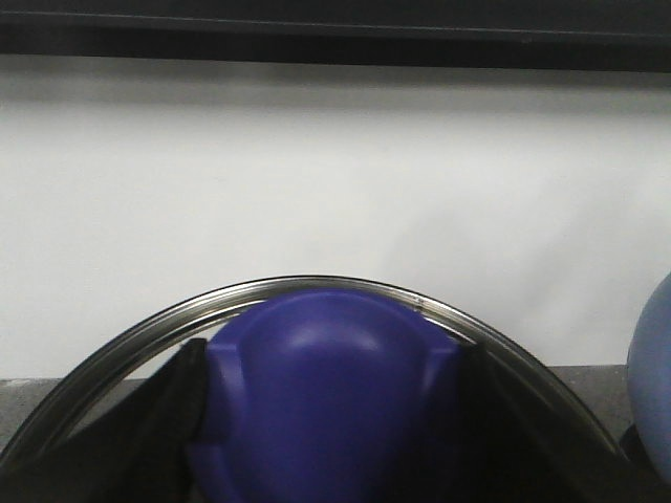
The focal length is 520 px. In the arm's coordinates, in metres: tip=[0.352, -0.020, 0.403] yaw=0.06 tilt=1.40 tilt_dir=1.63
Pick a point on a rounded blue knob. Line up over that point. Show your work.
Rounded blue knob: pixel (330, 402)
Spot straight below the gripper: (334, 377)
Error right in the picture ≈ -0.001 m
Error up in the picture ≈ -0.005 m
Picture right, in the arm's axes = (cos(yaw), sin(yaw)) = (cos(0.06), sin(0.06)) = (0.998, 0.060)
Picture up, in the arm's axes = (-sin(yaw), cos(yaw)) = (-0.060, 0.998)
Move = error right × picture right + error up × picture up = -0.001 × (0.998, 0.060) + (-0.005) × (-0.060, 0.998) = (-0.001, -0.005) m
Goal = tip + move = (0.352, -0.020) + (-0.001, -0.005) = (0.351, -0.025) m
Distance to move = √((-0.001)² + (-0.005)²) = 0.005 m
Lined up before moving (within 0.02 m)? 0.005 < 0.02, so yes
